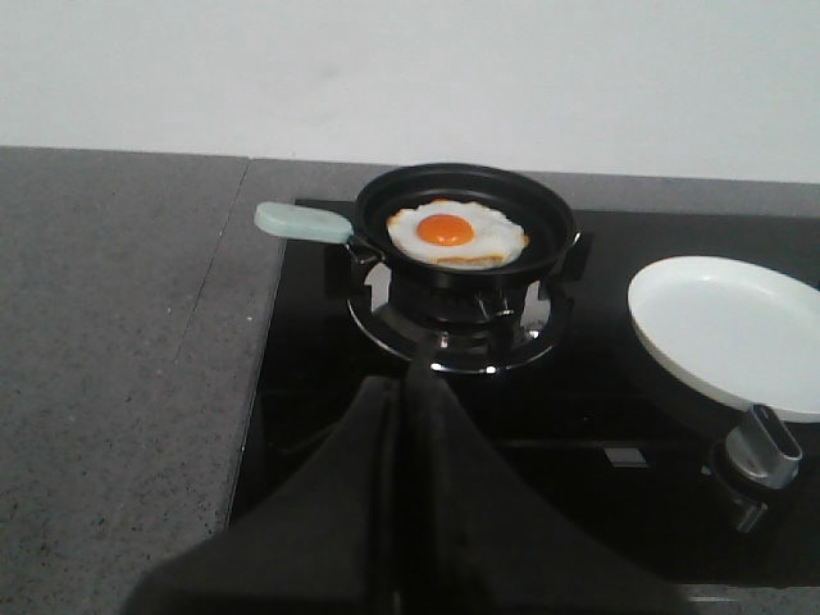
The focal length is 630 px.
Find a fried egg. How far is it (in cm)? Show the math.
Position in the image: (458, 233)
Edges: (388, 229), (528, 240)
Size in the image = sqrt((528 - 388)^2 + (240 - 229)^2) = 140 px
Actual size ≈ 10.6 cm
Distance = focal length * actual size / size in the image = 630 * 10.6 / 140 = 47.7 cm
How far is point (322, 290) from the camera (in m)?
0.52
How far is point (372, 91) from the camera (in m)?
0.69
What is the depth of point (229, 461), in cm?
37.7
